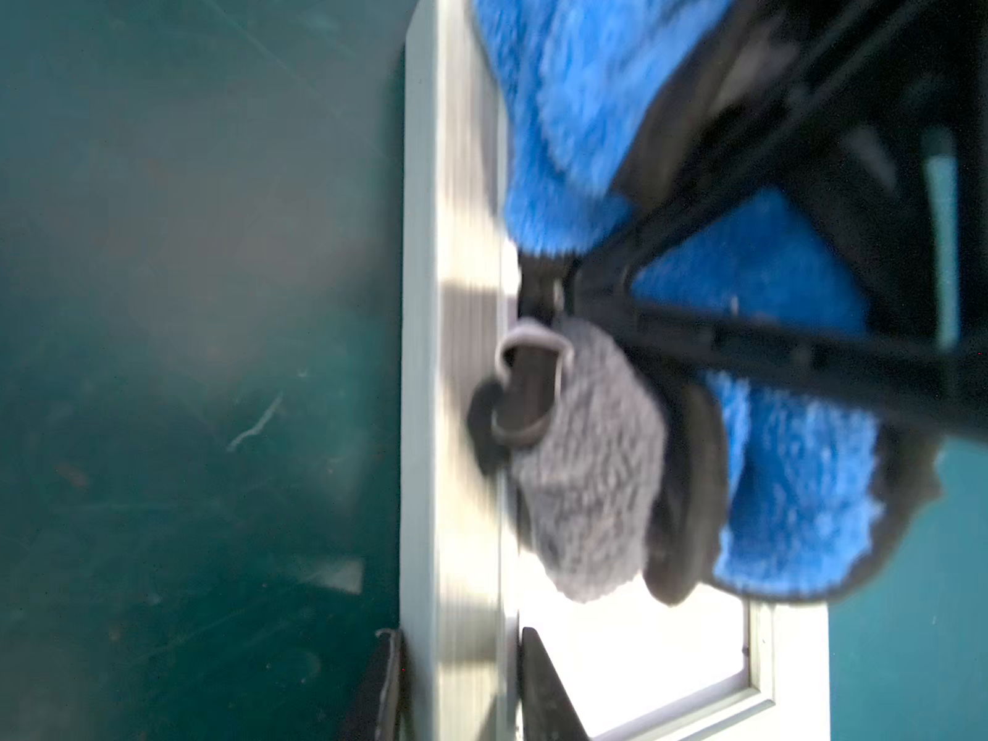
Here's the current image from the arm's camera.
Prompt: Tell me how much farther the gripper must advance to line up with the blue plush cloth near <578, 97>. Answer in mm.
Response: 16mm or so.

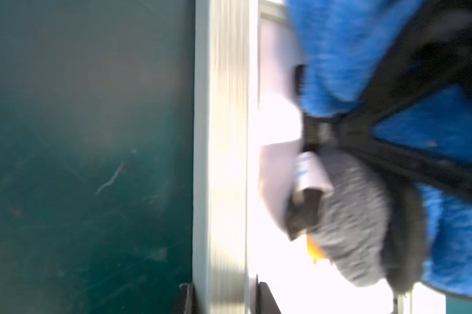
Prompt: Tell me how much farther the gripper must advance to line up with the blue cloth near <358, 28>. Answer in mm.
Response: 20mm or so.

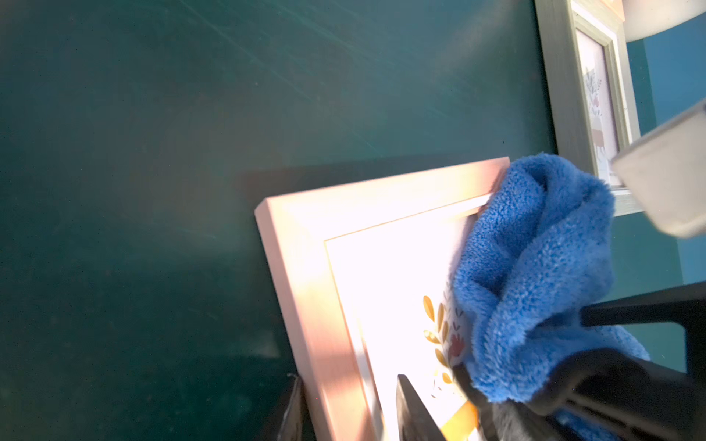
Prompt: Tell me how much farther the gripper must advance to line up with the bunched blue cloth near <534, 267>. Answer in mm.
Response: 27mm or so.

